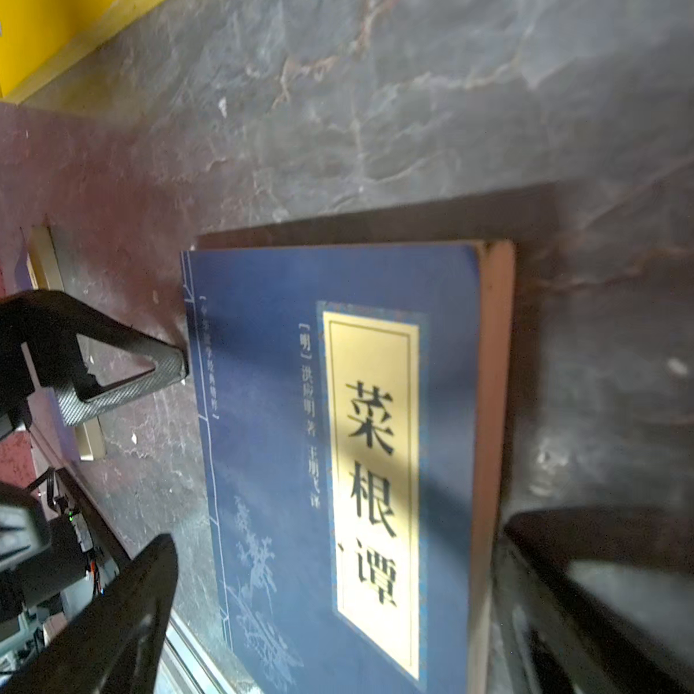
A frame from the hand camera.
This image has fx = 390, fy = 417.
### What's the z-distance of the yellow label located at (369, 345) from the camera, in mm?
93 millimetres.

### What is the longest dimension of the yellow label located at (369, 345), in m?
Somewhere around 0.088 metres.

